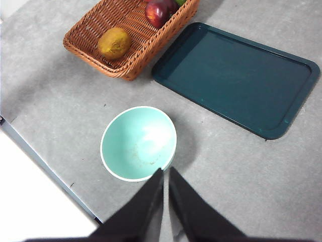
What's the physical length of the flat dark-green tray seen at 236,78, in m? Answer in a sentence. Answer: I'd say 0.271 m.
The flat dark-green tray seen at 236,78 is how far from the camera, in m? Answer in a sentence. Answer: It's roughly 0.411 m from the lens.
